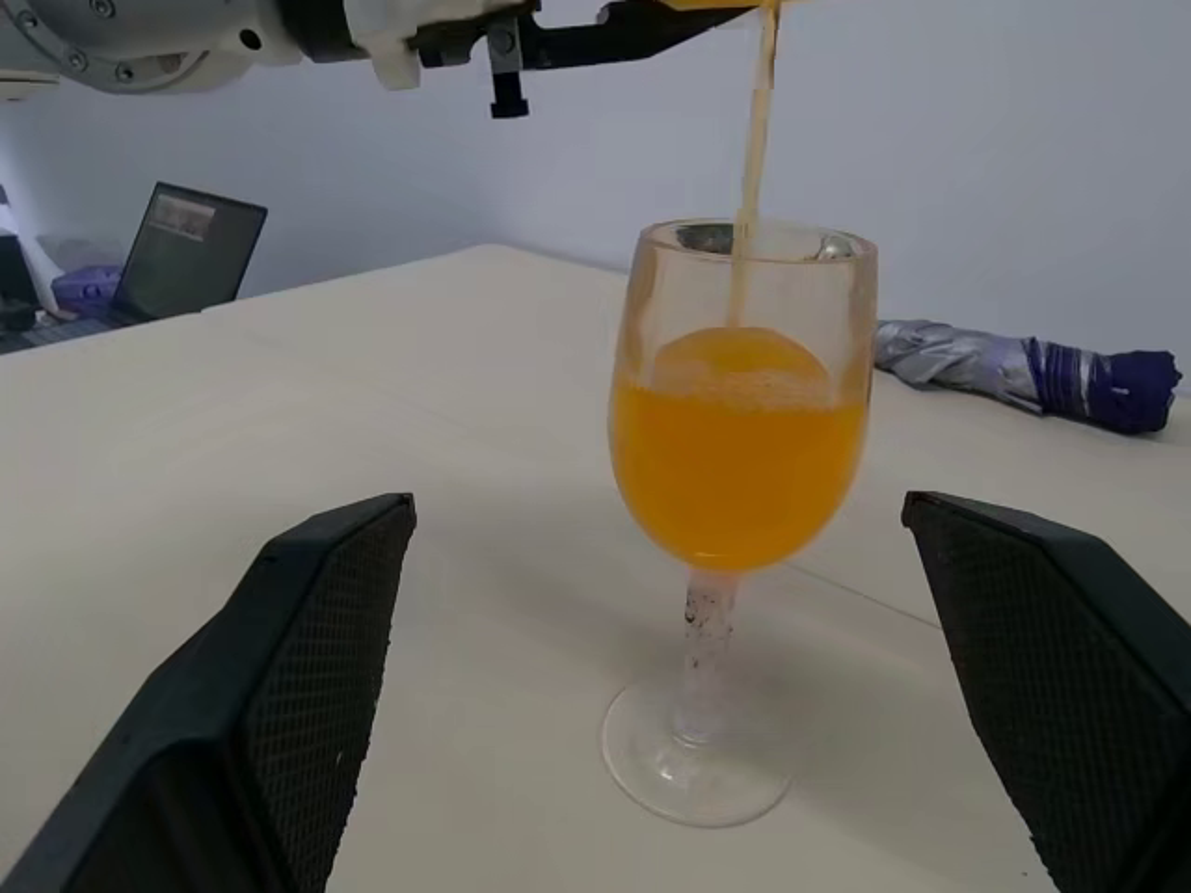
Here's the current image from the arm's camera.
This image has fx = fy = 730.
Query: Depth to the translucent orange-yellow drink at (737, 445), please.
Options: 388 mm | 182 mm
Result: 182 mm
Query: check: width of the translucent orange-yellow drink at (737, 445) < 50 mm?
Options: No | Yes
Result: No
